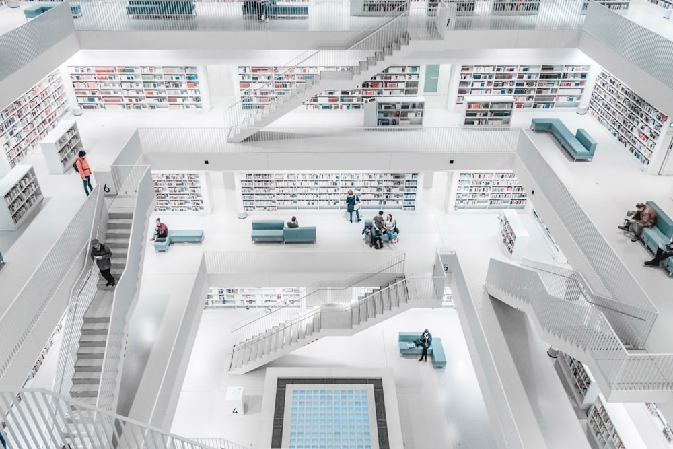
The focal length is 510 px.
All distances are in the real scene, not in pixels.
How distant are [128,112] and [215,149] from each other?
4.00 m

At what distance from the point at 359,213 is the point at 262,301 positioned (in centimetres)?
434

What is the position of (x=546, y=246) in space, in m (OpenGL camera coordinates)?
(5.99, -0.63, -14.55)

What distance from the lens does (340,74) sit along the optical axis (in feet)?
42.7

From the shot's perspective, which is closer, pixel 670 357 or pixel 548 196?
pixel 670 357

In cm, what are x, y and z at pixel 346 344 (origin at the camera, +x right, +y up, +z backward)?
(31, -375, -1594)

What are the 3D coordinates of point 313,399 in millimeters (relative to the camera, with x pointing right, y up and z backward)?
(-617, -4646, -13531)

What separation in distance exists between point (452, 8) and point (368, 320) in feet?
27.1

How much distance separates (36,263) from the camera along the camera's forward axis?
9578 millimetres

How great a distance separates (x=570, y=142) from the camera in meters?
13.3

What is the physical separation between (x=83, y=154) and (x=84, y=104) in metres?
5.96

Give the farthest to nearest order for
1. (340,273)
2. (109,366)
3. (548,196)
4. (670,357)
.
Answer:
(340,273)
(548,196)
(109,366)
(670,357)

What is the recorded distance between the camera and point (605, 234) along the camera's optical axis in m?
10.5

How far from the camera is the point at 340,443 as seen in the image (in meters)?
12.3

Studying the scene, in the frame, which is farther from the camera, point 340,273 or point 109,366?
point 340,273

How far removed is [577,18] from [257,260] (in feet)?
36.0

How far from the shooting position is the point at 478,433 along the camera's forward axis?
521 inches

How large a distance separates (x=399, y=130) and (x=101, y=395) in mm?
10150

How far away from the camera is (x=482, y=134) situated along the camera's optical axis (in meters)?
14.2

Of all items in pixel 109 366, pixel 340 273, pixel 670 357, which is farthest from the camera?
pixel 340 273

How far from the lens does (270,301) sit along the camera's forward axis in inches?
664

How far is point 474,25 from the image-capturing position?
13562 mm

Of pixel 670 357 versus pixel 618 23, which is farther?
pixel 618 23
